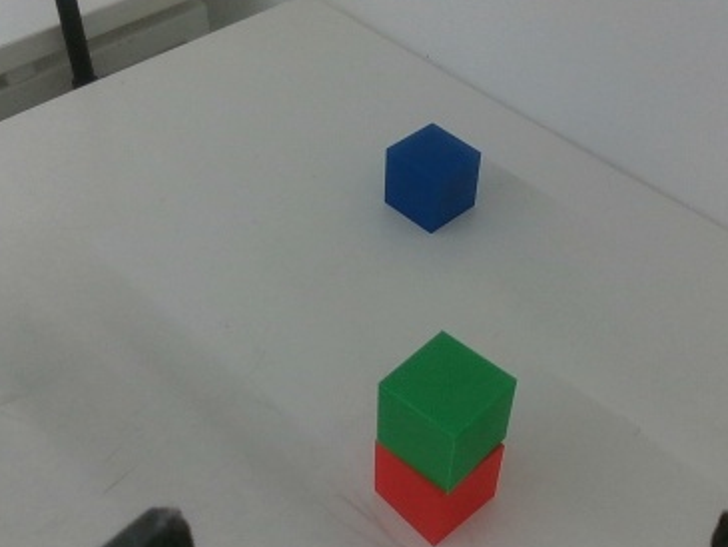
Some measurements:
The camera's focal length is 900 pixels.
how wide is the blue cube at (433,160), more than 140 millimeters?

No.

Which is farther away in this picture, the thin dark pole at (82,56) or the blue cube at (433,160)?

thin dark pole

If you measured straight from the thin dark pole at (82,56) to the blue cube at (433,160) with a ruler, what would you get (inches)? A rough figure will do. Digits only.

15

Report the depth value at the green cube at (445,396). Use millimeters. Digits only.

439

